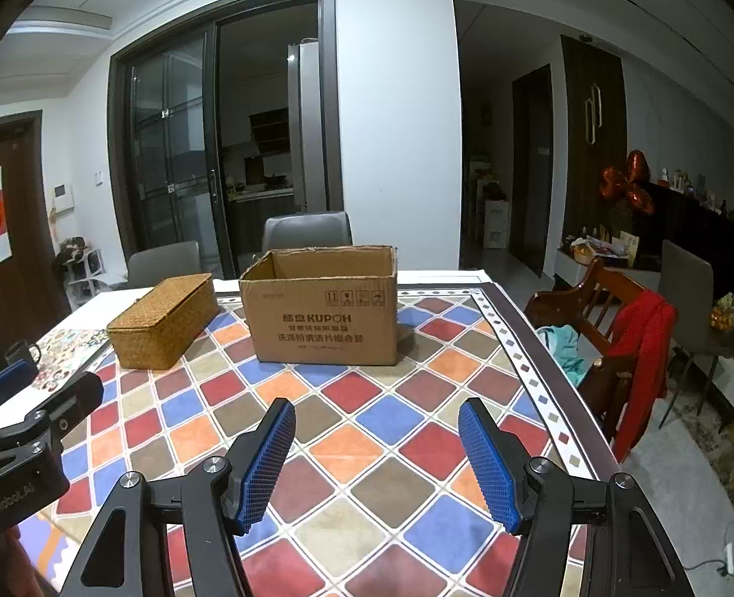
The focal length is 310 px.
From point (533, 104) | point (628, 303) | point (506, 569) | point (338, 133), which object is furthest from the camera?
point (533, 104)

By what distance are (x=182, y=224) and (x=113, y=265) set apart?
0.688 m

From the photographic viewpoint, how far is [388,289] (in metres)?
0.420

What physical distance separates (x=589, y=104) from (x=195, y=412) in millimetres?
2930

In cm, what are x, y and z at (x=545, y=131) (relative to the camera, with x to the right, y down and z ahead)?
(166.3, -161.9, 231.7)

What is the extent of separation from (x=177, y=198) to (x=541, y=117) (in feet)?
10.421

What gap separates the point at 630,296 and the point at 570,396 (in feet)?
1.497

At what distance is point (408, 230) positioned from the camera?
62.25 inches

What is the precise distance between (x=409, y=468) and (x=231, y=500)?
0.961ft

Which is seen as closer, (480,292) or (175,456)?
(175,456)

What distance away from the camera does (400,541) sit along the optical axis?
0.741 feet

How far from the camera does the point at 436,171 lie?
1.442m

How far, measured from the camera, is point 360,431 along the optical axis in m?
0.363

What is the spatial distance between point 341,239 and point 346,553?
1160 millimetres

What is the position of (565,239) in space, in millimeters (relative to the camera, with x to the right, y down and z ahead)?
(1629, -510, 2178)

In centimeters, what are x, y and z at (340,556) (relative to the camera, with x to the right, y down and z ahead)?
(-2.7, 23.4, 21.4)

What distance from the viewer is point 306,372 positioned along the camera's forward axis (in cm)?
47.5

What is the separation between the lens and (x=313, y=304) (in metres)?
0.440

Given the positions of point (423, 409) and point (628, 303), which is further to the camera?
point (628, 303)

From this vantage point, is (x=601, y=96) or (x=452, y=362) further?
(x=601, y=96)

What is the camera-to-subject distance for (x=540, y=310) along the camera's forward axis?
0.802 meters

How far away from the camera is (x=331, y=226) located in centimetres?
127.2

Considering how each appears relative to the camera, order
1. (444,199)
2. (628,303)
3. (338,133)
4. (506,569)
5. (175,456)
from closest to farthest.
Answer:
(506,569)
(175,456)
(628,303)
(338,133)
(444,199)
